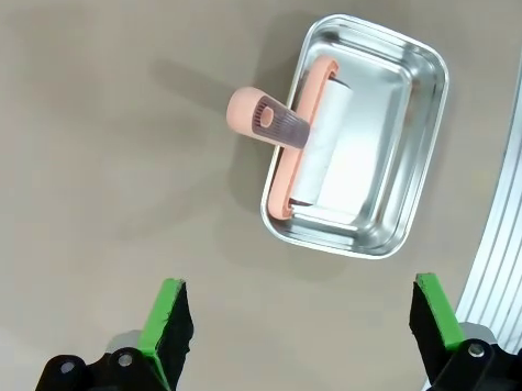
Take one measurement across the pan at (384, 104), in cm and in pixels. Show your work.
Actual size ~ 18.6 cm
Edges: (324, 250), (386, 28)
Size in pixels = sqrt((386 - 324)**2 + (250 - 28)**2) = 230 px
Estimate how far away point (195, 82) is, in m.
0.335
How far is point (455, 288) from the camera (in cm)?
40.4
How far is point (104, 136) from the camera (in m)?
0.327
